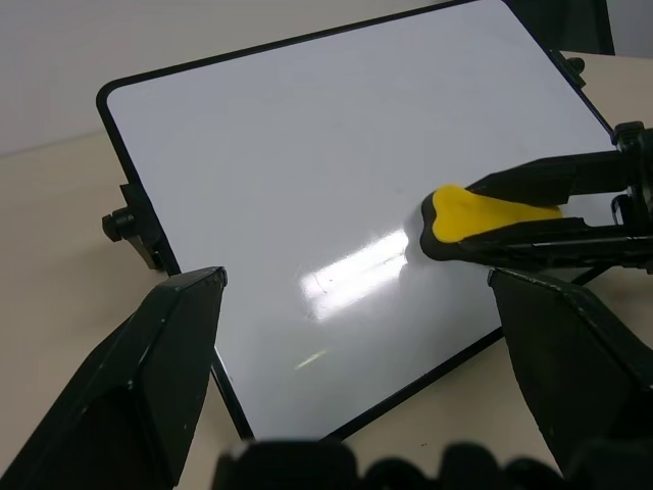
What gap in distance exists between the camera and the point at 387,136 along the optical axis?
22.9cm

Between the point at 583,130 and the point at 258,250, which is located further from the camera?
the point at 583,130

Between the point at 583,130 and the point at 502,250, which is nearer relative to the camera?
the point at 502,250

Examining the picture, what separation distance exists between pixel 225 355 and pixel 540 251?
0.14m

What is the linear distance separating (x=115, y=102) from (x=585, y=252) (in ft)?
0.76

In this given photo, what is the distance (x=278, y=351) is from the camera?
17.6cm

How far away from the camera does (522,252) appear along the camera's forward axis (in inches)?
6.92

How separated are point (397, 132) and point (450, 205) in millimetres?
63

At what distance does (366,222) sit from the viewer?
0.21 metres

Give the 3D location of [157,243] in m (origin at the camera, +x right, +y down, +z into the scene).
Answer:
(-0.077, -0.001, 0.179)

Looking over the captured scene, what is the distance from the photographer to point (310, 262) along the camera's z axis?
19.4cm

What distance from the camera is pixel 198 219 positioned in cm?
18.8

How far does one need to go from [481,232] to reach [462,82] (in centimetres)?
12.1

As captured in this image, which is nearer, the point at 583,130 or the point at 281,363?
the point at 281,363

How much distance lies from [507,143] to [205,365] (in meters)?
0.23

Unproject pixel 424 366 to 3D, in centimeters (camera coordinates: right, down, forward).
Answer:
(4.5, 5.7, 18.7)

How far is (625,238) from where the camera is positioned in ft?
0.54

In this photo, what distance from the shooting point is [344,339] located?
18.4cm

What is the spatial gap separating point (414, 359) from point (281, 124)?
0.457 ft

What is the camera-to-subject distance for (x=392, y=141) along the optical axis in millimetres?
229

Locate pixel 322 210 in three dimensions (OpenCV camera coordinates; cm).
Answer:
(-0.3, -1.8, 20.5)
